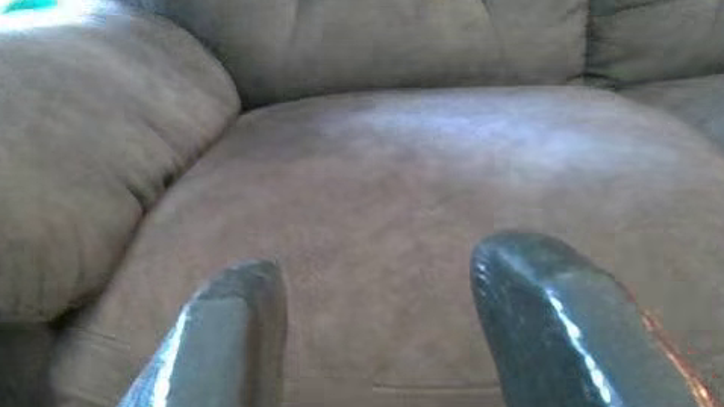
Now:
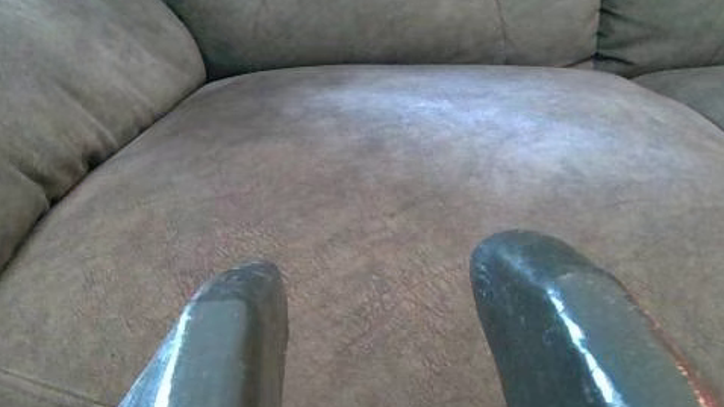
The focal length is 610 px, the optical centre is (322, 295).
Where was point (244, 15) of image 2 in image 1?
[275, 54]
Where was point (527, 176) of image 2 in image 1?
[537, 173]
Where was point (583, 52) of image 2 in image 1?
[573, 71]
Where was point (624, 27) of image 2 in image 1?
[608, 49]
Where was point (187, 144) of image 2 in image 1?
[248, 163]
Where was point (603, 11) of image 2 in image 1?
[589, 35]
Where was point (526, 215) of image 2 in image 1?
[539, 203]
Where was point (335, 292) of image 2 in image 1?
[392, 269]
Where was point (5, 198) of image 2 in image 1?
[117, 209]
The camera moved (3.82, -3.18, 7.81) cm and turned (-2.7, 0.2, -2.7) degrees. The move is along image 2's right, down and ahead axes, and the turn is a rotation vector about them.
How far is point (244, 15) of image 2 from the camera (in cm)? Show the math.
In image 1: (275, 54)
Lens distortion: small
With the camera's turn undone = (275, 54) rotated by (2.7, -0.2, 2.7) degrees = (284, 18)
Parallax in x = 284 - 244 = 40 px
Pixels from centre = 284 - 322 = -38 px
Depth = (focal length * move right - pixels from centre * move ahead) / parallax = (610 * 3.82 - (-38) * 7.81) / 40 = (2330.2 - (-296.78)) / 40 = 2626.98 / 40 = 65.7 cm
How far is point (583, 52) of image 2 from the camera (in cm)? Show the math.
In image 1: (573, 71)
Lens distortion: small
With the camera's turn undone = (573, 71) rotated by (2.7, -0.2, 2.7) degrees = (586, 50)
Parallax in x = 586 - 583 = 3 px, too small to triangulate
Estimated depth: about 67.5 cm
